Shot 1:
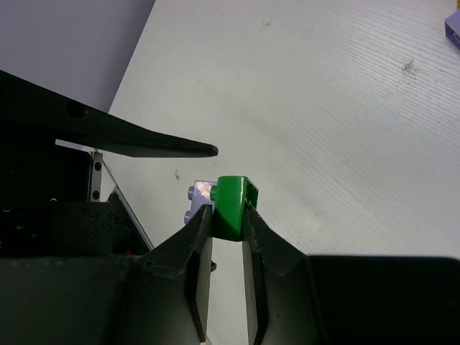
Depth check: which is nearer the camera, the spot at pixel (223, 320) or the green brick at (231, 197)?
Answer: the green brick at (231, 197)
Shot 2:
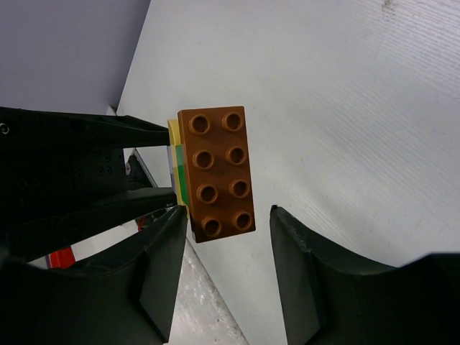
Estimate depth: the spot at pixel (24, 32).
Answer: 547 mm
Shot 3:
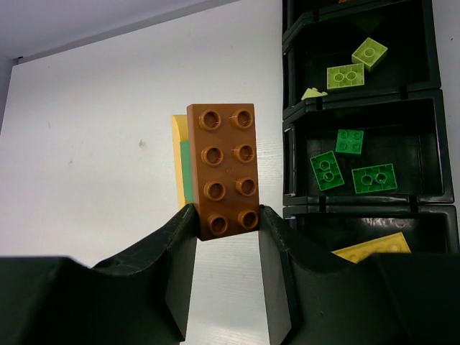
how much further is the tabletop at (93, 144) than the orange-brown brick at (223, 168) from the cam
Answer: 459 mm
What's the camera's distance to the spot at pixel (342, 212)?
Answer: 304 mm
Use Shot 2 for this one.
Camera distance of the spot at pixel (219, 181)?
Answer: 134 mm
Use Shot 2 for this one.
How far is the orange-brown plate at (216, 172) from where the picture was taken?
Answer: 134 mm
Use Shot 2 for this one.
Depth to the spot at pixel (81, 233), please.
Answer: 164 mm
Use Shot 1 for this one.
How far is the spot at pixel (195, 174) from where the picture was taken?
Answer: 460 mm
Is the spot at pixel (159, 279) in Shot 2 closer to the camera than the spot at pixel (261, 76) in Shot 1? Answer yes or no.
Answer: yes
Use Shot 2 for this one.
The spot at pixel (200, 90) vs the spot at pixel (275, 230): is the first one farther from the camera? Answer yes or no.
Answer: yes
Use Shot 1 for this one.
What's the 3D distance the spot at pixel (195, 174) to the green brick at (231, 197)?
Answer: 320 mm
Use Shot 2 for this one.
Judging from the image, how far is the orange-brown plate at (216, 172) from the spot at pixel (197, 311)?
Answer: 441 mm
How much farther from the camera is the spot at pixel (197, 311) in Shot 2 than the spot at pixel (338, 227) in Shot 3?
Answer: 126 mm
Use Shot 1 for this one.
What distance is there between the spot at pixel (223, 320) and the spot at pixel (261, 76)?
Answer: 351 mm
